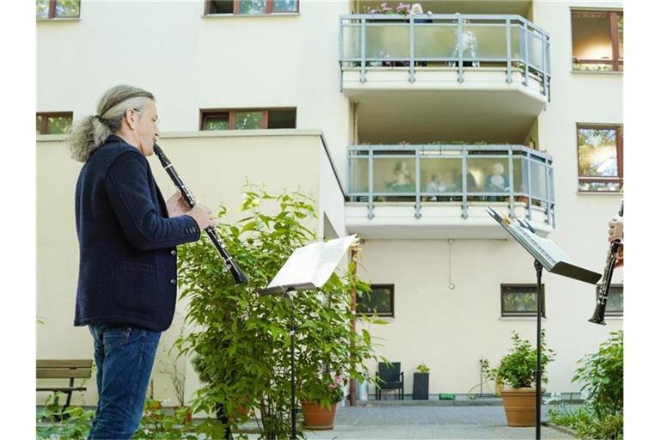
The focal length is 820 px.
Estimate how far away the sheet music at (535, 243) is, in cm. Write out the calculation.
Edge pixels: (506, 224), (572, 264)
True size ≈ 40.0 cm
Size in pixels = √((572 − 506)² + (264 − 224)²) = 77 px
Distance = focal length × true size / size in pixels = 820 × 40.0 / 77 = 426.0 cm
